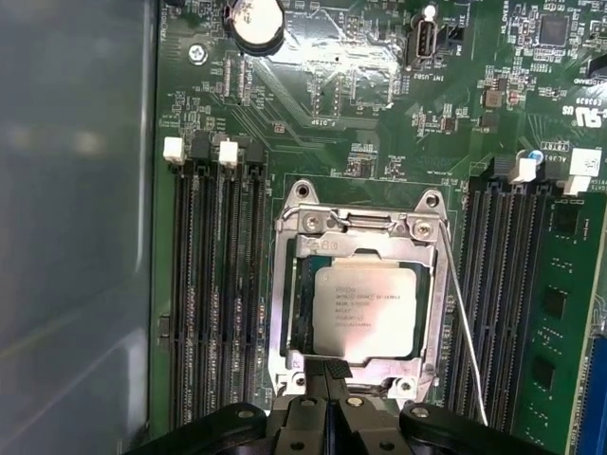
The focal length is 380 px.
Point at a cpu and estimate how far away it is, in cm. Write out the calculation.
Location: (365, 311)
Edges: (313, 308), (415, 316)
Size in pixels = √((415 - 313)² + (316 - 308)²) = 102 px
True size ≈ 4.4 cm
Depth = focal length · true size / size in pixels = 380 · 4.4 / 102 = 16.4 cm
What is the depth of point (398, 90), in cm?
15.8
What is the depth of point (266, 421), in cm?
10.8
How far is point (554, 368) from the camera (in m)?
0.15
